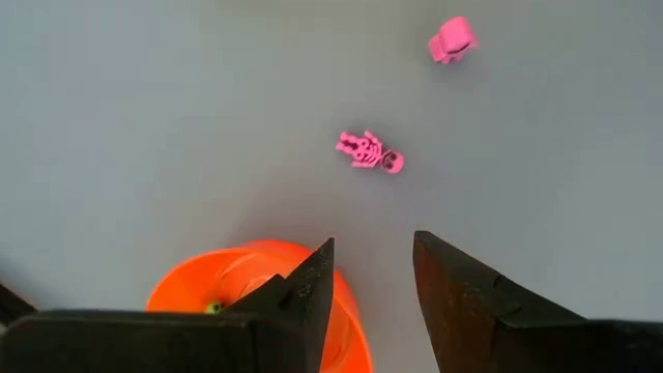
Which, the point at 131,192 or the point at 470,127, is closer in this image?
the point at 470,127

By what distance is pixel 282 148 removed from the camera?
0.19 meters

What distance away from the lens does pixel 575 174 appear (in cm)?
17.0

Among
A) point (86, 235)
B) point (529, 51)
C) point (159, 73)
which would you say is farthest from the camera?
point (86, 235)

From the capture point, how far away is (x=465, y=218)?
0.592 feet

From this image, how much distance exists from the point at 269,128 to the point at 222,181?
4.2 cm

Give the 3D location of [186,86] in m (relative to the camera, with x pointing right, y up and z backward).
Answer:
(-0.083, 0.058, -0.188)

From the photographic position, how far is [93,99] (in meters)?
0.20

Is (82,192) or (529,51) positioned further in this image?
(82,192)

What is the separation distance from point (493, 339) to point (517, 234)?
13.9cm

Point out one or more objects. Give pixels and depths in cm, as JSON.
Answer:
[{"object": "pink skeleton", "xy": [370, 152], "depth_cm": 17.2}]

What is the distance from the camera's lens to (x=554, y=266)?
179 mm

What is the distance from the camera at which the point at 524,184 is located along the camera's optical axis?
6.84 inches

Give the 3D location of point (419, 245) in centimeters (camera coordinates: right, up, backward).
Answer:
(2.4, -1.5, -9.5)

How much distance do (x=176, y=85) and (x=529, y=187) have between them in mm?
200

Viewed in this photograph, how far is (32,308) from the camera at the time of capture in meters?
0.23

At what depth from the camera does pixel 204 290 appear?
195mm

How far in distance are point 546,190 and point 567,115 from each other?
38 mm
